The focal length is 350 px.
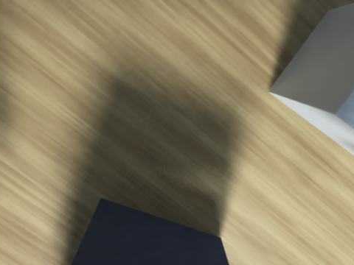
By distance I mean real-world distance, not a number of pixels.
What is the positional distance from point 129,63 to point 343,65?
0.226 ft

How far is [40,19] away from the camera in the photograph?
0.389 feet

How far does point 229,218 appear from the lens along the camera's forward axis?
0.137m

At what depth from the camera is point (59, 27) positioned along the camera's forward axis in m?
0.119

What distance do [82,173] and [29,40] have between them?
0.050 m

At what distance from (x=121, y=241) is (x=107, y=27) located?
71 millimetres

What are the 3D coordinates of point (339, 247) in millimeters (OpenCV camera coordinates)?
(66, 47, 141)

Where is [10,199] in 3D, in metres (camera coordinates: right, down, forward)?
(-0.061, 0.025, 0.132)

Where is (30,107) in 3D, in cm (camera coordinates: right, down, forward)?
(-5.1, -0.9, 12.5)

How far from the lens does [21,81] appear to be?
0.123 m

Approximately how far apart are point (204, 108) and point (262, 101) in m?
0.021

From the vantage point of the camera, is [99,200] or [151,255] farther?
[99,200]

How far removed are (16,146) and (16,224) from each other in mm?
30

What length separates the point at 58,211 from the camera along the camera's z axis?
0.133m

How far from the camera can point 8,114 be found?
125mm

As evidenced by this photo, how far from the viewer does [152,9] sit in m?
0.119

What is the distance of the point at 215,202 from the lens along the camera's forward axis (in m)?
0.135

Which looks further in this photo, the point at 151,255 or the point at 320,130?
the point at 320,130

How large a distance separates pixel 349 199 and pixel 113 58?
0.105m

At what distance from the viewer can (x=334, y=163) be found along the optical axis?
0.133m
